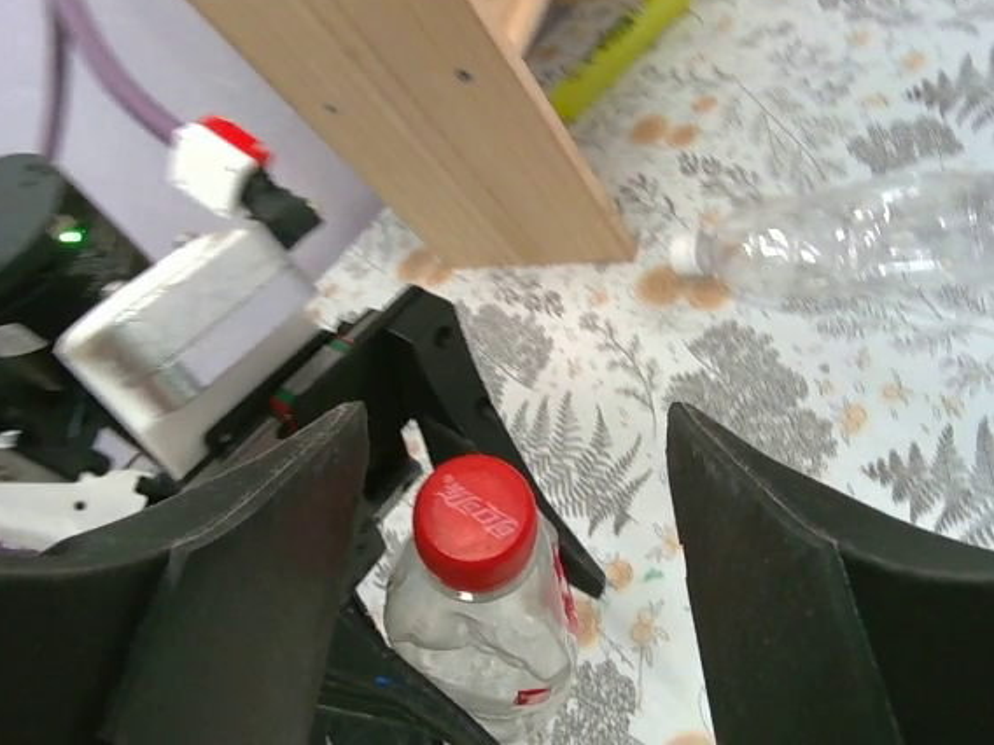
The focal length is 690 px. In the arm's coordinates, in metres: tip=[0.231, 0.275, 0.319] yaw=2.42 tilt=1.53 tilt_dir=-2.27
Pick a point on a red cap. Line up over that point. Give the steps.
Red cap: at (476, 508)
Where the gripper would land: (801, 674)
Offset right in the image ≈ -0.018 m
Offset up in the image ≈ -0.011 m (as if seen from straight overhead; perspective puts the point's pixel above the landing spot)
Image right, in the arm's axes = (cos(yaw), sin(yaw)) = (cos(2.42), sin(2.42)) = (-0.751, 0.661)
Image up, in the arm's axes = (-sin(yaw), cos(yaw)) = (-0.661, -0.751)
Move = offset right × image right + offset up × image up = -0.018 × (-0.751, 0.661) + (-0.011) × (-0.661, -0.751) = (0.021, -0.004) m
Goal = tip + move = (0.231, 0.275) + (0.021, -0.004) = (0.252, 0.271) m
Length of the move = √(0.021² + (-0.004)²) = 0.021 m
Lined up before the move (within 0.02 m)? 0.021 ≥ 0.02, so no
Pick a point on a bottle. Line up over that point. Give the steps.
Bottle: at (480, 614)
Where the gripper would land: (801, 674)
Offset right in the image ≈ -0.036 m
Offset up in the image ≈ -0.025 m (as if seen from straight overhead; perspective puts the point's pixel above the landing spot)
Image right, in the arm's axes = (cos(yaw), sin(yaw)) = (cos(2.42), sin(2.42)) = (-0.751, 0.661)
Image up, in the arm's axes = (-sin(yaw), cos(yaw)) = (-0.661, -0.751)
Move = offset right × image right + offset up × image up = -0.036 × (-0.751, 0.661) + (-0.025) × (-0.661, -0.751) = (0.044, -0.005) m
Goal = tip + move = (0.231, 0.275) + (0.044, -0.005) = (0.275, 0.270) m
Length of the move = √(0.044² + (-0.005)²) = 0.044 m
Lined up before the move (within 0.02 m)? 0.044 ≥ 0.02, so no
